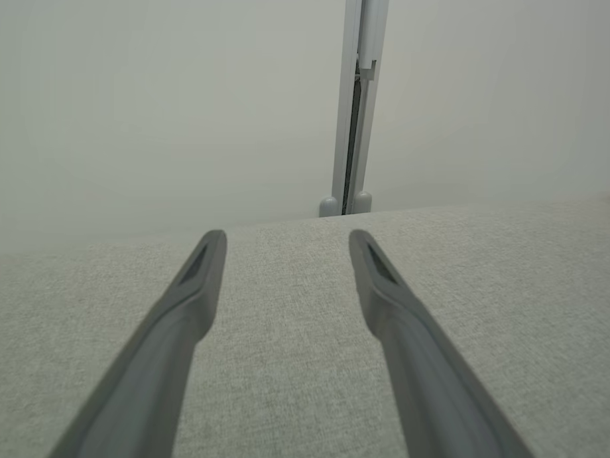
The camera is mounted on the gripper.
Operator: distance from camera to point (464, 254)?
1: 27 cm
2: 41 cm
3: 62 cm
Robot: 1
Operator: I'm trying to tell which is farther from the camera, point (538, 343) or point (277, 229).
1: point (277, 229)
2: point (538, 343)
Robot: 1
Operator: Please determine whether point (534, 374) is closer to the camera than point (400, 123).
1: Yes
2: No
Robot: 1
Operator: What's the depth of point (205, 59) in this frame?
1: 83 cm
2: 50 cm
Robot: 2
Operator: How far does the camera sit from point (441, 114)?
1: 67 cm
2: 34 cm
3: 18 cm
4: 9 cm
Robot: 1
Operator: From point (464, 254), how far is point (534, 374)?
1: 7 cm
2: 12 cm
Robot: 2
